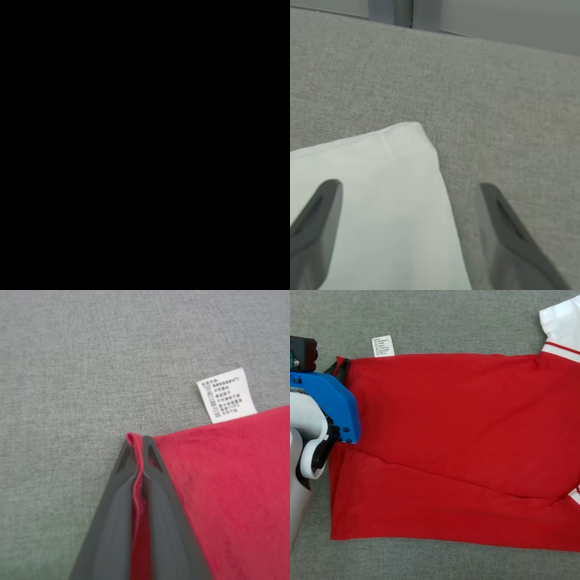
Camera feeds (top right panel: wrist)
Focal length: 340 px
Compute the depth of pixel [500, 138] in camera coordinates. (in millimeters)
170 mm.
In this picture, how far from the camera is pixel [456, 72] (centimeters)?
19.2 cm.
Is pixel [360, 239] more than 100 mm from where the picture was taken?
Yep.
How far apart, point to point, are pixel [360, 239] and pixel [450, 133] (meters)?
0.067 m.
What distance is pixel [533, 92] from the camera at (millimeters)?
189 mm.
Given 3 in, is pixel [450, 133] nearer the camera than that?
Nope.
